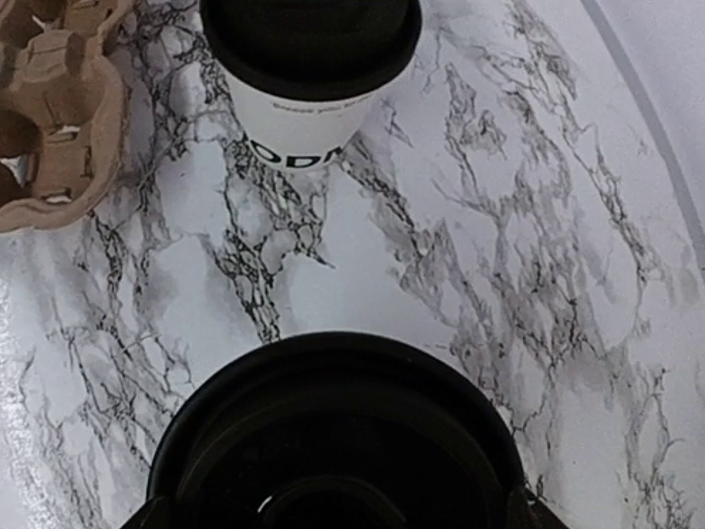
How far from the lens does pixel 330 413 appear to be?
93 mm

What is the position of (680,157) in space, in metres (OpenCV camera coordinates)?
(0.268, -0.088, 0.333)

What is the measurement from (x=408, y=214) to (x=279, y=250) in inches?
3.03

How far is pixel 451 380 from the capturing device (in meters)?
0.100

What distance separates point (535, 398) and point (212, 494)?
0.747 ft

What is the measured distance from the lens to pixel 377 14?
0.165 meters

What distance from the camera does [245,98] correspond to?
0.633 ft

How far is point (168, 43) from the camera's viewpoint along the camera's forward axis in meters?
0.282

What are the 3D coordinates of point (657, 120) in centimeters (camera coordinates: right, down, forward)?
(25.1, -11.9, 33.8)

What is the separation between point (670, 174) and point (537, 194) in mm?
137

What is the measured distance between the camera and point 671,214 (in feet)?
1.047

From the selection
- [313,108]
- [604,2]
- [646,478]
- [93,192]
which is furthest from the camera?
[604,2]

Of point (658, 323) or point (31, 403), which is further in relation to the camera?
point (658, 323)

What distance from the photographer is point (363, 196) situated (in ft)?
0.912

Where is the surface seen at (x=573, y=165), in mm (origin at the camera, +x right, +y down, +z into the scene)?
(152, -68, 310)

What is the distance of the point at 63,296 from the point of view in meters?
0.237

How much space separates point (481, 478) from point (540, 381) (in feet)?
0.652

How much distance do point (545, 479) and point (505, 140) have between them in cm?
21.4

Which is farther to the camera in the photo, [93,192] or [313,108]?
[93,192]

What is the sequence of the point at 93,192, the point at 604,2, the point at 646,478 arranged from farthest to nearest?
the point at 604,2, the point at 646,478, the point at 93,192

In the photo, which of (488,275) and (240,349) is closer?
(240,349)

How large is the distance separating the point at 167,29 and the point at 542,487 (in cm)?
37.3

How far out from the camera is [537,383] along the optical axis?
0.271 metres
